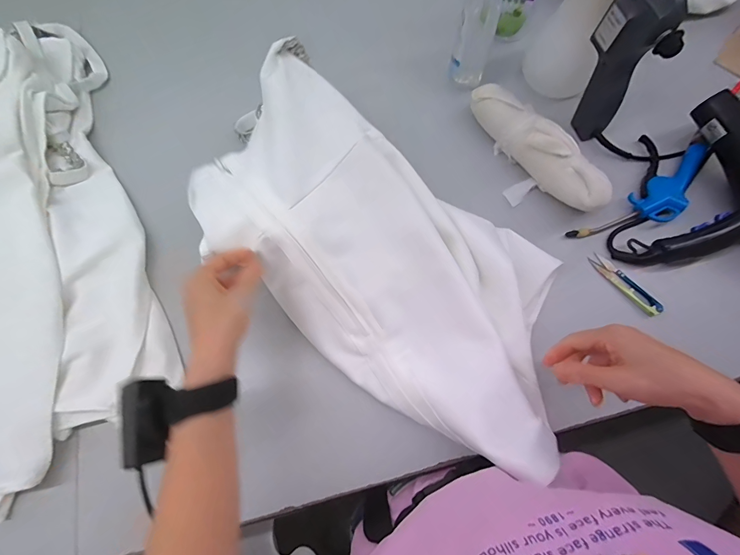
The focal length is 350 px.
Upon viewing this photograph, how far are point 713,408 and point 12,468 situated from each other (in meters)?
0.688

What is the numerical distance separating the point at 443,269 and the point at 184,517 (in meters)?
0.331

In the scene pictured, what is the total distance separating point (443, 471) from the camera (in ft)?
1.305

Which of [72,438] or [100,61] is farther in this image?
[100,61]

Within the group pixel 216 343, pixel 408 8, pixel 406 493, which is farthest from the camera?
pixel 408 8

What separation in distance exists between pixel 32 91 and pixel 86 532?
1.905ft

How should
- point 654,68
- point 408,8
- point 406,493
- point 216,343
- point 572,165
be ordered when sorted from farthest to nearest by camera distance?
point 408,8
point 654,68
point 572,165
point 406,493
point 216,343

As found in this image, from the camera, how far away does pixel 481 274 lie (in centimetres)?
43.4

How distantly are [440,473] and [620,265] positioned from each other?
0.365 m

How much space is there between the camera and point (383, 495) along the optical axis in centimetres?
43.0

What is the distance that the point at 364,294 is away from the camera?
436mm

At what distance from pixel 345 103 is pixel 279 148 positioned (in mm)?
99

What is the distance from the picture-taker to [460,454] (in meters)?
0.415

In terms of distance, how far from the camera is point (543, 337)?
514mm

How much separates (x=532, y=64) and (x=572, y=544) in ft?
2.148

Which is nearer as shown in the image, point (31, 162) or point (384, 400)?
point (384, 400)

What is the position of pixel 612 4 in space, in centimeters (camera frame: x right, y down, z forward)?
(28.5, -32.1, 41.6)

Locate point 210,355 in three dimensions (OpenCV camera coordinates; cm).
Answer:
(-13.4, 6.6, 29.8)

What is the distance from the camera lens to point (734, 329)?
1.651 feet

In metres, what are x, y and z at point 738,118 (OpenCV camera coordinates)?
(0.486, -0.210, 0.467)

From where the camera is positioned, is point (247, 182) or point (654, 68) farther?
point (654, 68)

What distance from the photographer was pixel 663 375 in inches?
11.39

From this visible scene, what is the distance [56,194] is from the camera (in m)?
0.513
